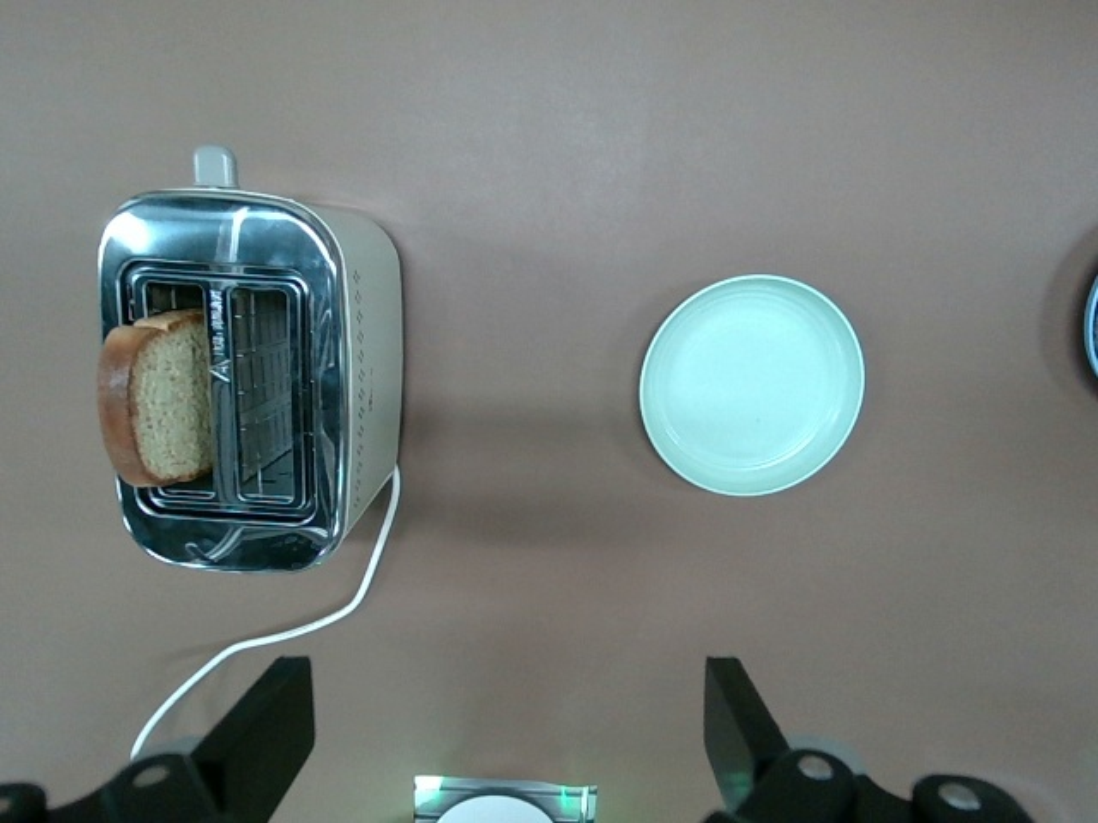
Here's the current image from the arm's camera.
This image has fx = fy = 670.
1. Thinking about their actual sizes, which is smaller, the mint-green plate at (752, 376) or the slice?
The slice
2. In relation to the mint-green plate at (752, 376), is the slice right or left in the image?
Left
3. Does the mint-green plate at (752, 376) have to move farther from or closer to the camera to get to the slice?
Closer
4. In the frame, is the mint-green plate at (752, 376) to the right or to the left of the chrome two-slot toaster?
Right
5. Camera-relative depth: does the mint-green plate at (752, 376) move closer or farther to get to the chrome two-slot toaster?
Closer
